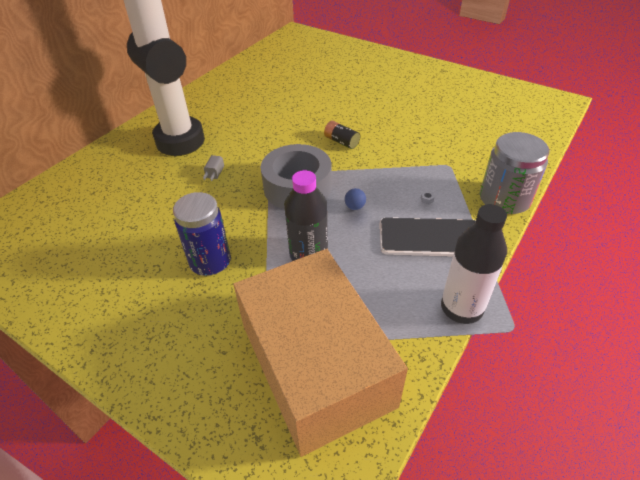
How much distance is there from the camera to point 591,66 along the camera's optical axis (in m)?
2.590

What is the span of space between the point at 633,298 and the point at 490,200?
1.102m

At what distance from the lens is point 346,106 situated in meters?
0.987

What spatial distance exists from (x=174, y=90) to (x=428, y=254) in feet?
1.650

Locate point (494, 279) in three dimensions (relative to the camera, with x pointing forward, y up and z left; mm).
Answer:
(559, -46, -204)

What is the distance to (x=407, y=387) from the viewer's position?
559 millimetres

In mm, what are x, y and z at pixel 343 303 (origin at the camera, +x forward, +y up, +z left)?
(531, -70, -26)

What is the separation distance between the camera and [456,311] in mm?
605

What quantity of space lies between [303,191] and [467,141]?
43.2cm

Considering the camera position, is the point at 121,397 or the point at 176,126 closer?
the point at 121,397

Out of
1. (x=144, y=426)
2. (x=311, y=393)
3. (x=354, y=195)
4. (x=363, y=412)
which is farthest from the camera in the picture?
(x=354, y=195)

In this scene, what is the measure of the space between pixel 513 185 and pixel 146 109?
73.5 cm

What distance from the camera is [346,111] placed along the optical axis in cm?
97.4

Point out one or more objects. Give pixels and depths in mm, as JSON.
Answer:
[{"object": "bottle", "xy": [475, 266], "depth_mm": 538}, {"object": "battery", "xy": [342, 134], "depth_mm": 870}]

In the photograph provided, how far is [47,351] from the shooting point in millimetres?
604

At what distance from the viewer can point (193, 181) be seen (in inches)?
32.69

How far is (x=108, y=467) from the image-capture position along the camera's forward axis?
1.210m

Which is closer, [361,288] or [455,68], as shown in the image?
[361,288]
